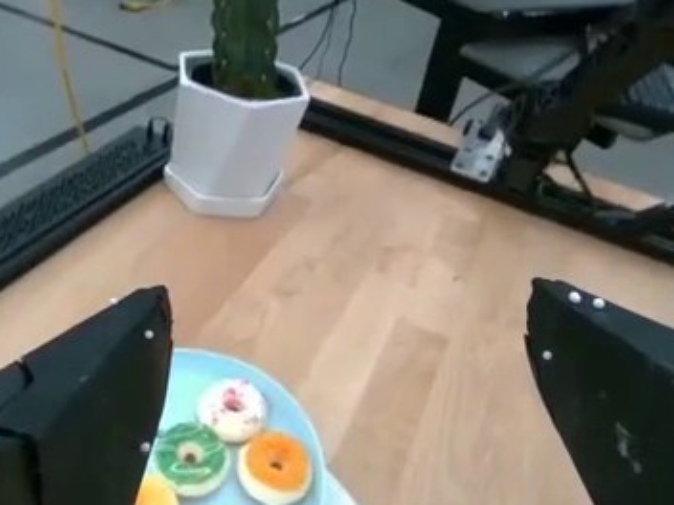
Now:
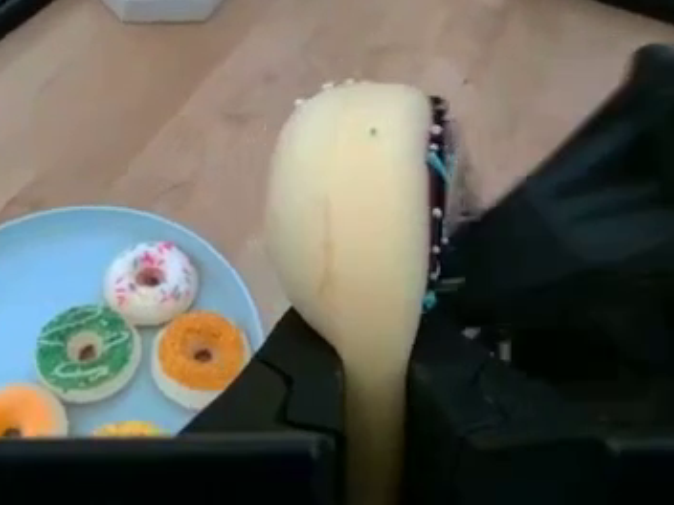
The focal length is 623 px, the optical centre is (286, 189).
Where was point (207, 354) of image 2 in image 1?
[280, 464]
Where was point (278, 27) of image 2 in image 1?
[312, 226]
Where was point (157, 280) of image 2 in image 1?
[240, 408]
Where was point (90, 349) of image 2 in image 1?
[192, 456]
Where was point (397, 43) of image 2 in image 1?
[402, 244]
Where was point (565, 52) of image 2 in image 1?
[530, 258]
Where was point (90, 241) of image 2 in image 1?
[185, 377]
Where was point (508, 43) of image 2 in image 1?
[486, 249]
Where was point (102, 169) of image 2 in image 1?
[186, 324]
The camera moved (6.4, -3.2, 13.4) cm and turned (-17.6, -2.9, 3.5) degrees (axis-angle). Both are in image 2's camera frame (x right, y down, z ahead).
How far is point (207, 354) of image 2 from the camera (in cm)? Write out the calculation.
In image 1: (280, 464)
Lens distortion: small
Corrected for the turn = (280, 464) rotated by (17.6, 2.9, -3.5) degrees = (321, 256)
Parallax in x = 321 - 207 = 114 px
Pixels from centre = 321 - 286 = 35 px
Depth = (focal length * move right - pixels from centre * move ahead) / parallax = (623 * 6.4 - 35 * 13.4) / 114 = (3987.2 - 469) / 114 = 3518.2 / 114 = 30.9 cm
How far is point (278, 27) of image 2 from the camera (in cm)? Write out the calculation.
In image 1: (312, 226)
Lens distortion: small
Corrected for the turn = (312, 226) rotated by (17.6, 2.9, -3.5) degrees = (341, 28)
Parallax in x = 341 - 278 = 63 px
Pixels from centre = 341 - 286 = 55 px
Depth = (focal length * move right - pixels from centre * move ahead) / parallax = (623 * 6.4 - 55 * 13.4) / 63 = (3987.2 - 737) / 63 = 3250.2 / 63 = 51.6 cm
